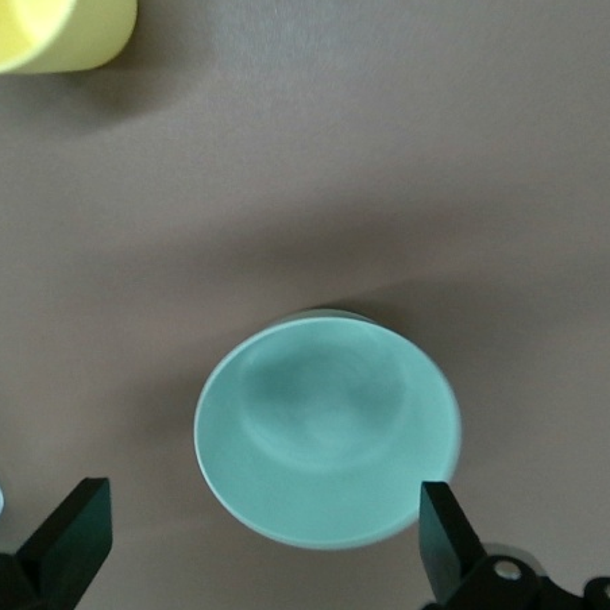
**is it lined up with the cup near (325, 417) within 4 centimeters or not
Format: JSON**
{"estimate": true}

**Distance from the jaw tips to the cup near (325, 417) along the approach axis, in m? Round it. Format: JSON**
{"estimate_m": 0.12}

